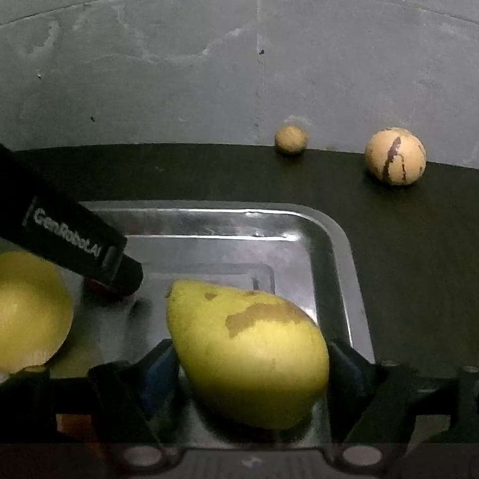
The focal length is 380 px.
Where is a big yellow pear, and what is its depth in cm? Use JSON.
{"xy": [253, 356], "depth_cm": 11.3}
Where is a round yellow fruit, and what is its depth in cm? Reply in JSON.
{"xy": [15, 308], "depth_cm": 13.7}
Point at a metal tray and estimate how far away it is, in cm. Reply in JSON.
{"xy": [289, 251], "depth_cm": 22.7}
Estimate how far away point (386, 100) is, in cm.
28.4
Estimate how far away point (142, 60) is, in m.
0.273
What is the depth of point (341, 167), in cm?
29.9
